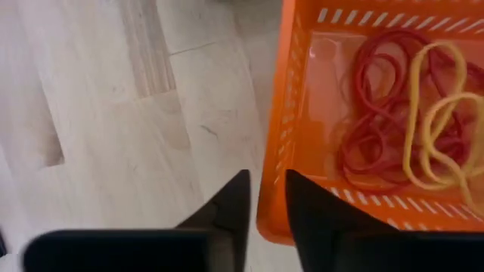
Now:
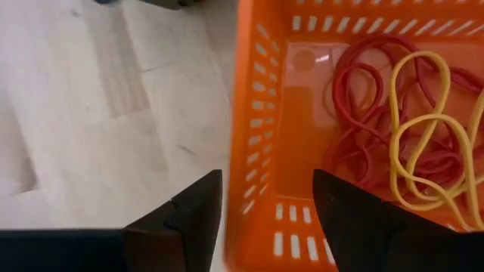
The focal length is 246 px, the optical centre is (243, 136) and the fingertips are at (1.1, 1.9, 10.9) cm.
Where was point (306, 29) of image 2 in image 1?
[330, 21]
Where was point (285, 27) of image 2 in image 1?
[311, 18]
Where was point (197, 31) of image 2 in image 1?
[224, 18]
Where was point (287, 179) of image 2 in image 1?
[304, 160]
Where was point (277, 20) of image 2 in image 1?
[307, 11]
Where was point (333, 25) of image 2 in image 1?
[356, 18]
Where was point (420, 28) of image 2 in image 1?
[435, 24]
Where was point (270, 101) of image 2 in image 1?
[295, 86]
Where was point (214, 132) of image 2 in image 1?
[235, 114]
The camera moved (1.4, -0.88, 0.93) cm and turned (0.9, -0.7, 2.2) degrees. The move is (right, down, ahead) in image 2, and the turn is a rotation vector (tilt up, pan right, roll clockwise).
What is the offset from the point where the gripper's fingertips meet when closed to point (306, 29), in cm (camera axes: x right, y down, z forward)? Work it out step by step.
In image 1: (330, 21)
Lens distortion: small
Without the rotation = (330, 21) rotated by (-0.9, 0.7, -2.2) degrees = (328, 22)
Shift in x = 328 - 306 = 22 px
Pixels from centre = 328 - 243 = 85 px
Depth = (focal length * move right - pixels from centre * move ahead) / shift = (246 * 1.4 - 85 * 0.93) / 22 = (344.4 - 79.05) / 22 = 265.35 / 22 = 12.1 cm
Right of the camera = (x - centre x) * depth / focal length = (306 - 243) * 12.1 / 246 = 3.1 cm
Down from the camera = (y - centre y) * depth / focal length = (29 - 136) * 12.1 / 246 = -5.3 cm
Offset = (right, down, depth) - fingertips = (3.1, -5.3, 12.1) - (1.1, 1.9, 10.9) = (2.0, -7.2, 1.2) cm
Between the fingers? no
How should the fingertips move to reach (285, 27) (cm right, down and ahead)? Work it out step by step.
In image 1: (311, 18)
Lens distortion: small
Without the rotation = (311, 18) rotated by (-0.9, 0.7, -2.2) degrees = (309, 20)
Shift in x = 309 - 285 = 24 px
Pixels from centre = 309 - 243 = 66 px
Depth = (focal length * move right - pixels from centre * move ahead) / shift = (246 * 1.4 - 66 * 0.93) / 24 = (344.4 - 61.38) / 24 = 283.02 / 24 = 11.8 cm
Right of the camera = (x - centre x) * depth / focal length = (285 - 243) * 11.8 / 246 = 2.0 cm
Down from the camera = (y - centre y) * depth / focal length = (27 - 136) * 11.8 / 246 = -5.2 cm
Offset = (right, down, depth) - fingertips = (2.0, -5.2, 11.8) - (1.1, 1.9, 10.9) = (0.9, -7.1, 0.9) cm
Between the fingers? no
